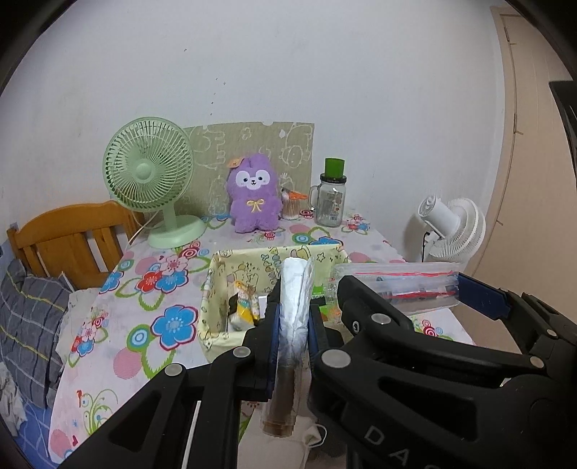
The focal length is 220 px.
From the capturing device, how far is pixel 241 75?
18.02 inches

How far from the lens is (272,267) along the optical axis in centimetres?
32.9

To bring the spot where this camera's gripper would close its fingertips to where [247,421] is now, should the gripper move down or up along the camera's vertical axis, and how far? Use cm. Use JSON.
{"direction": "down", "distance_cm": 15.6}

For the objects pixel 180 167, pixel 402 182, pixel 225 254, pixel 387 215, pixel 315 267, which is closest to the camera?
pixel 225 254

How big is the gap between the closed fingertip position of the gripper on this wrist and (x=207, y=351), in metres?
0.121

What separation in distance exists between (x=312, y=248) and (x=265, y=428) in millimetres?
267

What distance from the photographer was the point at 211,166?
58.7 centimetres

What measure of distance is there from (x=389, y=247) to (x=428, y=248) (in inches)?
13.09

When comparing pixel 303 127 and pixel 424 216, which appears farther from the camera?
pixel 424 216

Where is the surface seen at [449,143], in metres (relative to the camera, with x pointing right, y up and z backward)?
(0.664, 0.454, -0.667)

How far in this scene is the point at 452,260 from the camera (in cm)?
63.5

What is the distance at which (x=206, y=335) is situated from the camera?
187 mm

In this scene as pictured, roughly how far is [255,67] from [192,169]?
0.356 metres

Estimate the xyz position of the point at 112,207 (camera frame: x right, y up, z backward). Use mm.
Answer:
(-564, 142, -525)

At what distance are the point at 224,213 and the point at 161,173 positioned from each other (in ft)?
0.998

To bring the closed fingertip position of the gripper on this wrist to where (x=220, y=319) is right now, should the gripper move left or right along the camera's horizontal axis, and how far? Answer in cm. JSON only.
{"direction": "left", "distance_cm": 8.7}

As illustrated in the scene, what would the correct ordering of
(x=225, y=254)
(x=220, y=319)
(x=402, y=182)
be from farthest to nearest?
(x=402, y=182), (x=225, y=254), (x=220, y=319)

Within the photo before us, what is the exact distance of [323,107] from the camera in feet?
1.808

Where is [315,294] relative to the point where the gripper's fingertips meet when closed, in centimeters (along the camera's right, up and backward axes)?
(3.8, -2.9, -20.0)

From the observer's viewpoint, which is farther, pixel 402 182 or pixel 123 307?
pixel 402 182

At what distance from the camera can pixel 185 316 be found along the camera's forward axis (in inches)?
12.71

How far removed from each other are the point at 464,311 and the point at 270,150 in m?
1.394

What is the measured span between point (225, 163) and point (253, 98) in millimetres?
207

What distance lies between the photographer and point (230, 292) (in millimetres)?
306

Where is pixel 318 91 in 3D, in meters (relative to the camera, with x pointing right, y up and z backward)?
(0.081, 0.468, -0.521)

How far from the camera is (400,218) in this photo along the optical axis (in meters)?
0.813
